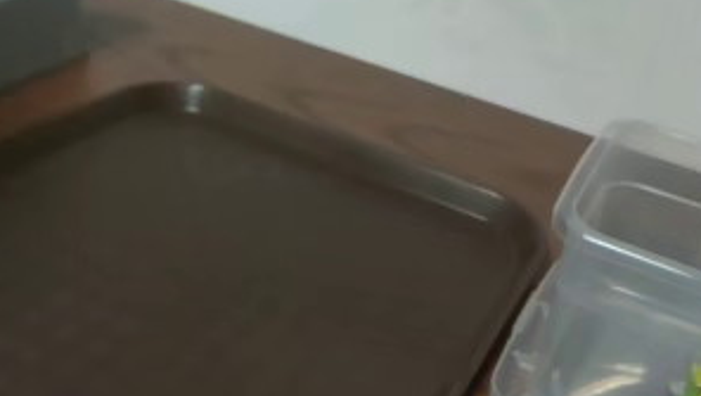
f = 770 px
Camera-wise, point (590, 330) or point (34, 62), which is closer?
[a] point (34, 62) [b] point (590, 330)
b
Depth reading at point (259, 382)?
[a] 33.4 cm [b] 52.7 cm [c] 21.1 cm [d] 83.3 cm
a
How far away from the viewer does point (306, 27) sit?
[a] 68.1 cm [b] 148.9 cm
a
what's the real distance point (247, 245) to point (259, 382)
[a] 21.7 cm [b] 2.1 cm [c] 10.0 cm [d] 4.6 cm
c
